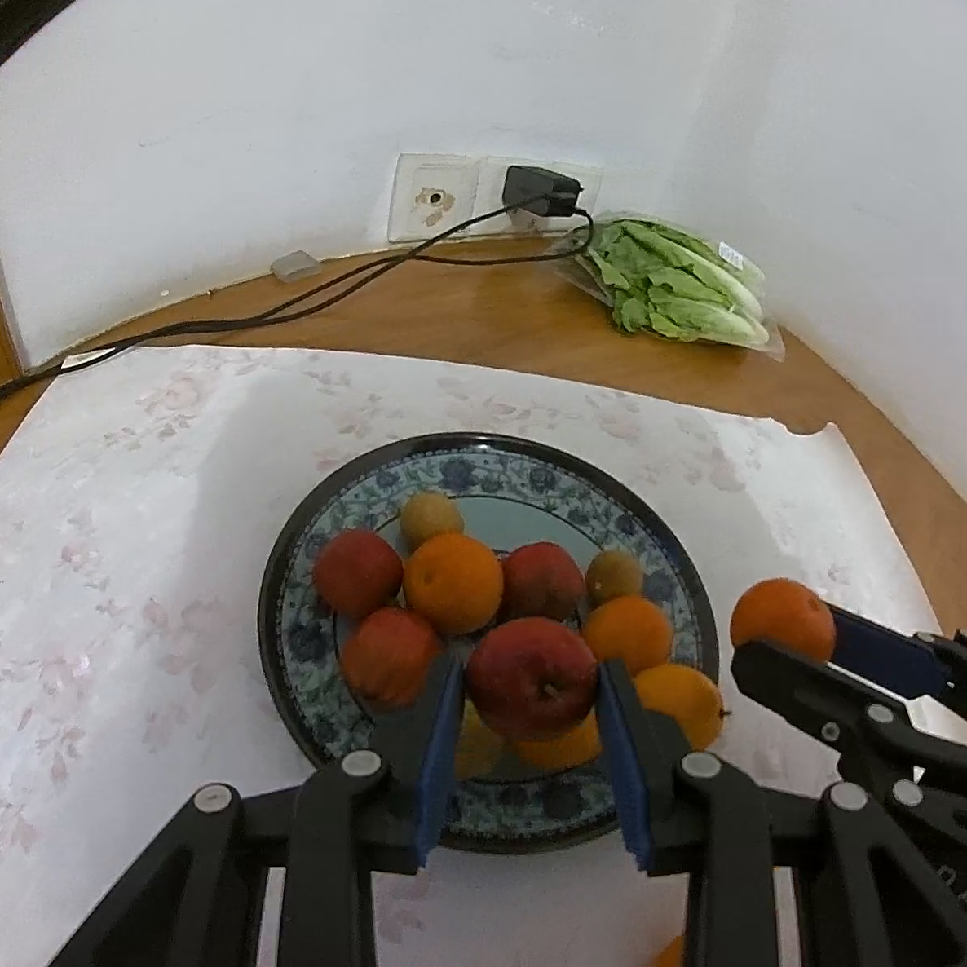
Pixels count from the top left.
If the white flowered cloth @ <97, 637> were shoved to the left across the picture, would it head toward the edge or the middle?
the edge
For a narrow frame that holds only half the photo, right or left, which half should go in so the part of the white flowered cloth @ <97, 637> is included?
left
